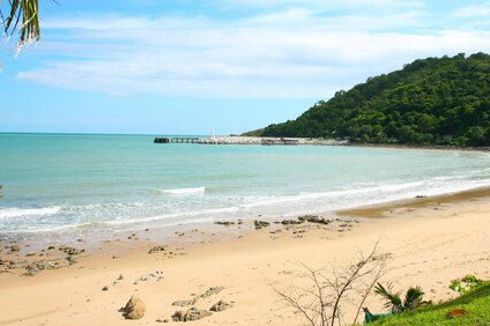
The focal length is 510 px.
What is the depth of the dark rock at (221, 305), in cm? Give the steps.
Opposite edges: (209, 309), (232, 302)
Real size ≈ 35.4 cm
Size in the image = √((232 − 209)² + (309 − 302)²) = 24 px
Depth = focal length × real size / size in the image = 510 × 35.4 / 24 = 752.2 cm
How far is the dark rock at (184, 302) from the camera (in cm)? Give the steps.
Opposite edges: (171, 305), (197, 299)
Real size ≈ 40.0 cm
Size in the image = √((197 − 171)² + (305 − 299)²) = 27 px
Depth = focal length × real size / size in the image = 510 × 40.0 / 27 = 755.6 cm
